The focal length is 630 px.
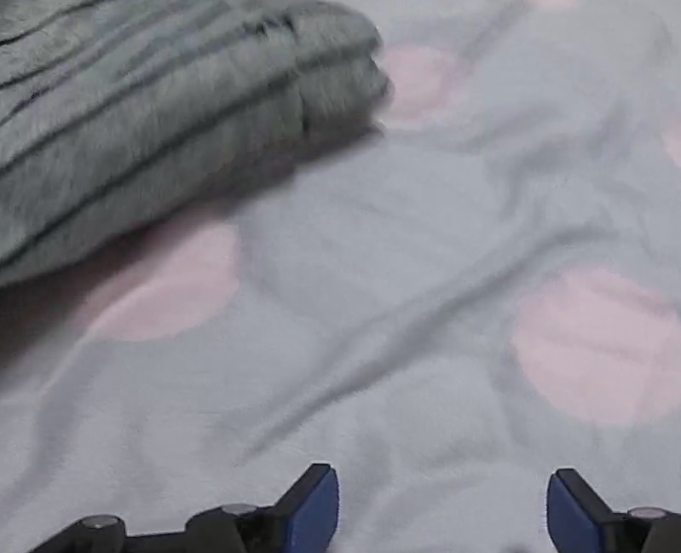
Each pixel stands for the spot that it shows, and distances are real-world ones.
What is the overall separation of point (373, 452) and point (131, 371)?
8.5 centimetres

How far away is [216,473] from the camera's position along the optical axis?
179 mm

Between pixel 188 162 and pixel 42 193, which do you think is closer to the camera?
pixel 42 193

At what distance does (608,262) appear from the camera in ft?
0.750

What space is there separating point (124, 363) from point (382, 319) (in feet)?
0.288

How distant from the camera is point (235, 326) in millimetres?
211

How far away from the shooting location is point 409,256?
0.748 feet

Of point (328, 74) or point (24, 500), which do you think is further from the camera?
point (328, 74)

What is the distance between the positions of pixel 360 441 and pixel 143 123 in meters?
0.126

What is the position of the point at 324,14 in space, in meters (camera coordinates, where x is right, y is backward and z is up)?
(-0.009, -0.247, 0.107)

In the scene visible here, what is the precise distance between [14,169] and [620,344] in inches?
8.42

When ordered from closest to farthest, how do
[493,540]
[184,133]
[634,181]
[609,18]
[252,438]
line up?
[493,540]
[252,438]
[184,133]
[634,181]
[609,18]

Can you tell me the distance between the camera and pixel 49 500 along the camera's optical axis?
0.584 ft

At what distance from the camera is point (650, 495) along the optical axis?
6.83 inches

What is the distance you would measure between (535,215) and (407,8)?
159 millimetres

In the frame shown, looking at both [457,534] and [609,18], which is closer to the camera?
[457,534]

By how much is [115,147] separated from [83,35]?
0.193ft

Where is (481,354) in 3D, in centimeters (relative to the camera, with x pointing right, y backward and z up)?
(4.5, -20.1, -2.5)

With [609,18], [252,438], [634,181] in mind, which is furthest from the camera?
[609,18]

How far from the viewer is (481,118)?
0.902 feet

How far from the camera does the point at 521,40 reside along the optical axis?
314mm

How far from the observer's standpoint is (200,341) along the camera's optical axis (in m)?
0.208

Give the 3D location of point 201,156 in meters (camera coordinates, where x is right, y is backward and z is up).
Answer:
(-0.050, -0.224, 0.043)
